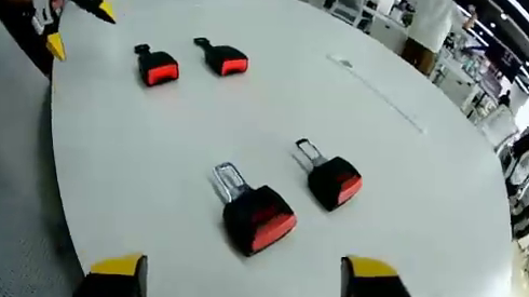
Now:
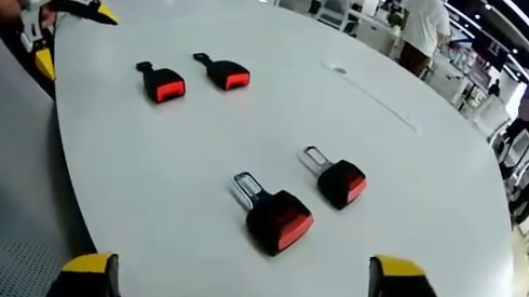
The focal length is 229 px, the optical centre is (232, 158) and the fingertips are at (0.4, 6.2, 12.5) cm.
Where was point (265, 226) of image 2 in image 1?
[239, 224]
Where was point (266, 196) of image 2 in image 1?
[247, 190]
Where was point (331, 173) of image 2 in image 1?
[323, 170]
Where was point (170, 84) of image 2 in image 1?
[162, 67]
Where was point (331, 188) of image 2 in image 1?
[321, 187]
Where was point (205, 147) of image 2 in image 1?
[192, 135]
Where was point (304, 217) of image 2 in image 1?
[286, 217]
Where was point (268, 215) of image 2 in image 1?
[246, 211]
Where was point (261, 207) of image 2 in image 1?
[240, 202]
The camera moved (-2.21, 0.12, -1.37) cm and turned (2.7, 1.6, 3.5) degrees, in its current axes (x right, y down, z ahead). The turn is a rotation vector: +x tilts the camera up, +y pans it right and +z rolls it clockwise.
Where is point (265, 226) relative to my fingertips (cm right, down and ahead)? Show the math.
In image 1: (239, 224)
Lens distortion: small
With the camera's turn undone = (239, 224) rotated by (-2.7, -1.6, -3.5) degrees = (237, 235)
Shift in x = 237 − 265 = -28 px
Pixels from centre = 237 − 232 = 5 px
Depth = (focal length × move right − pixels from centre × move ahead) / shift = (229 × (-2.21) − 5 × (-1.37)) / (-28) = (-506.09 − (-6.85)) / (-28) = -499.24 / (-28) = 17.8 cm
Right of the camera ≈ 2.7 cm
Down from the camera ≈ 5.5 cm
From the fingertips = (right, down, depth) − fingertips = (2.7, 5.5, 17.8) − (0.4, 6.2, 12.5) = (2.3, -0.7, 5.3) cm
Between the fingers? no
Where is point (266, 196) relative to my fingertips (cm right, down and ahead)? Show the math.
In image 1: (247, 190)
Lens distortion: small
With the camera's turn undone = (247, 190) rotated by (-2.7, -1.6, -3.5) degrees = (243, 200)
Shift in x = 243 − 266 = -23 px
Pixels from centre = 243 − 232 = 11 px
Depth = (focal length × move right − pixels from centre × move ahead) / shift = (229 × (-2.21) − 11 × (-1.37)) / (-23) = (-506.09 − (-15.07)) / (-23) = -491.02 / (-23) = 21.3 cm
Right of the camera = (x − centre x) × depth / focal length = (266 − 232) × 21.3 / 229 = 3.2 cm
Down from the camera = (y − centre y) × depth / focal length = (196 − 158) × 21.3 / 229 = 3.5 cm
From the fingertips = (right, down, depth) − fingertips = (3.2, 3.5, 21.3) − (0.4, 6.2, 12.5) = (2.8, -2.7, 8.8) cm
Between the fingers? no
